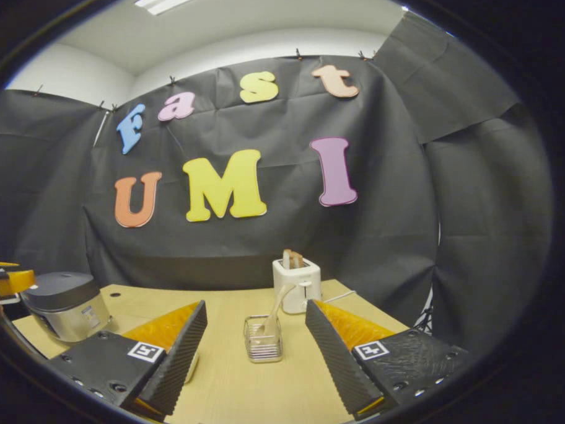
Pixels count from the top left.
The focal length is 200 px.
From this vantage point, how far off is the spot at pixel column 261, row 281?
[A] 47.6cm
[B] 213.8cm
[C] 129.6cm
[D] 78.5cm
[D]
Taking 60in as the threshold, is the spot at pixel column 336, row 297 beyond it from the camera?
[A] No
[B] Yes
[A]
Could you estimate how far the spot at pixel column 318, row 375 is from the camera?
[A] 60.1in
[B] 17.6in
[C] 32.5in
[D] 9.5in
[D]
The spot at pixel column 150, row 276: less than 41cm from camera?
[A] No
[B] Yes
[A]
